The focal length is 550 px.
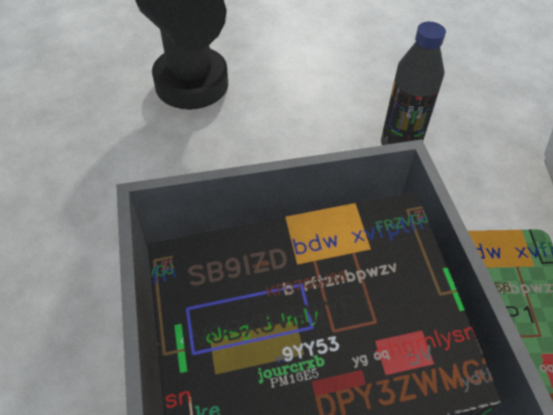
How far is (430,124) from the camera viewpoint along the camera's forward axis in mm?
733

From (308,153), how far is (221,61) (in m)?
0.179

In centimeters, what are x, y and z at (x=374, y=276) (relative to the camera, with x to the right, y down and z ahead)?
(6.8, 4.8, 38.5)

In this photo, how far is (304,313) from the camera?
1.220ft

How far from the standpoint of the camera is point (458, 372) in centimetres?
34.9

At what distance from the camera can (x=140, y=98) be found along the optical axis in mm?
756

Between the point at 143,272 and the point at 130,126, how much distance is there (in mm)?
327

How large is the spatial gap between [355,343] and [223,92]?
1.564 ft

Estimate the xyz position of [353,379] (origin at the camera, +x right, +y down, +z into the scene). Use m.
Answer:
(0.049, 0.108, 0.348)

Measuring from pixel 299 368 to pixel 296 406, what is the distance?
23mm

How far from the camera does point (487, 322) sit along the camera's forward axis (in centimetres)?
39.3

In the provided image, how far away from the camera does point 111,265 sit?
598 millimetres

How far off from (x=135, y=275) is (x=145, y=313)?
0.039 meters

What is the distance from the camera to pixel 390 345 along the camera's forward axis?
359mm

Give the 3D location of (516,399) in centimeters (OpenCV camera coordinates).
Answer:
(16.1, 12.9, 37.0)

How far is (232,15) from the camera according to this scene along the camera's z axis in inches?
34.40

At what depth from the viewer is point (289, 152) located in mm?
700

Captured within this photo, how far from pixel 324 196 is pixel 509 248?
0.252 meters
